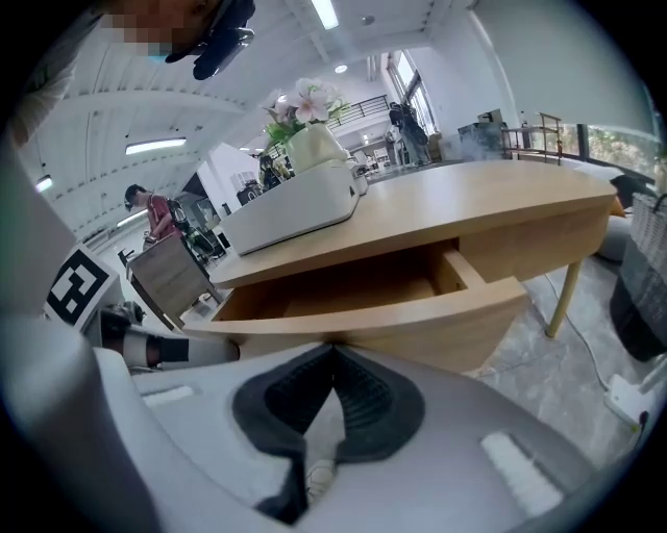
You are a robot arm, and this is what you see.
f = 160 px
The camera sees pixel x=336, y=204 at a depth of 8.0 inches.
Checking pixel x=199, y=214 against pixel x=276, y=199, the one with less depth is pixel x=276, y=199.
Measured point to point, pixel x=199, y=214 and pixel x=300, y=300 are 231.3 inches apart.
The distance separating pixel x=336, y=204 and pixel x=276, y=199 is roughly 3.5 inches.
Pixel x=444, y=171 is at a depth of 13.6 inches.
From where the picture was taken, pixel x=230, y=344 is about 5.2 inches away.
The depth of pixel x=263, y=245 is 10.5 inches.
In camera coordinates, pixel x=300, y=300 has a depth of 10.7 inches.
